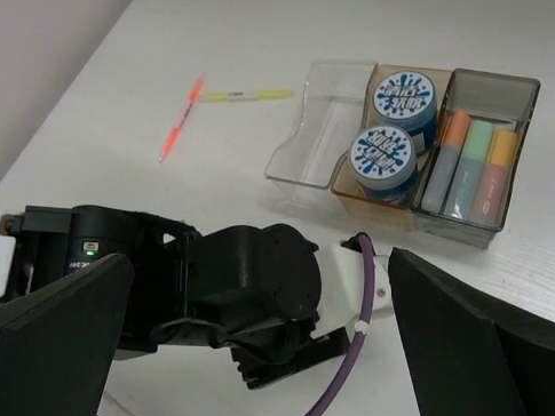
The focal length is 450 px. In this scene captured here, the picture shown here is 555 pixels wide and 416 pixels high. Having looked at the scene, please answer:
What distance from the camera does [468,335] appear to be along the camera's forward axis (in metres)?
0.090

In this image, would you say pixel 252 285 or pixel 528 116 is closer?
pixel 252 285

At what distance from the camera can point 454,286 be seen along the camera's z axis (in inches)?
4.25

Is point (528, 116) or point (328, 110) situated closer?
point (528, 116)

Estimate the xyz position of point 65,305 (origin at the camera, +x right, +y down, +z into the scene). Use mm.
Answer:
(-49, 22, 103)

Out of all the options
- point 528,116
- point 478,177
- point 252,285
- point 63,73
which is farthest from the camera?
point 63,73

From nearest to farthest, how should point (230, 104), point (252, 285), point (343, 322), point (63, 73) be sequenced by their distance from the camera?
point (252, 285)
point (343, 322)
point (230, 104)
point (63, 73)

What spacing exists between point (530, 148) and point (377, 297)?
273 millimetres

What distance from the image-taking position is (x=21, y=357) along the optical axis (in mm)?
86

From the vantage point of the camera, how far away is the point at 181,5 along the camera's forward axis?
2.539 feet

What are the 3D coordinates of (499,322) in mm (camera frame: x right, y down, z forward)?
(42, 22, 85)

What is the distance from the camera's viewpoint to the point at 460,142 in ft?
1.523

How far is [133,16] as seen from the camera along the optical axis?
812 mm

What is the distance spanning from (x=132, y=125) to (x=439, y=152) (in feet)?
1.490

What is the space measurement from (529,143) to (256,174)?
0.304m

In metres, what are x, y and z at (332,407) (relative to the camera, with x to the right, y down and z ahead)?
(0.052, 0.188, 0.426)

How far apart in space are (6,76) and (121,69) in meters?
0.191

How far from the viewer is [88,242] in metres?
0.220

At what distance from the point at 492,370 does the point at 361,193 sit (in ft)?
1.260

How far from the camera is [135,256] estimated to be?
240 mm

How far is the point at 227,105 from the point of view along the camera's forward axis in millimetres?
632

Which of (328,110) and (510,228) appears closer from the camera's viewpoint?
(510,228)

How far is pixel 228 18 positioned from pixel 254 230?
0.575m
